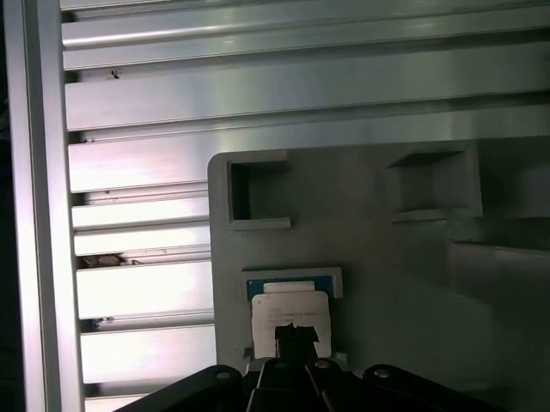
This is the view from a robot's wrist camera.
The camera sees the ribbed aluminium table at (138, 163) at a depth of 213 millimetres.
From the viewpoint of this photo, the cpu at (290, 307) is 188 millimetres away.
Looking through the camera, the spot at pixel (191, 33) is about 215 millimetres away.
The distance from the camera to the spot at pixel (212, 354) is 208 millimetres.
The range from the camera to the spot at pixel (314, 119) is 213 millimetres.
Of the spot at pixel (147, 87) and the spot at pixel (223, 157), the one in front from the camera's view is the spot at pixel (223, 157).
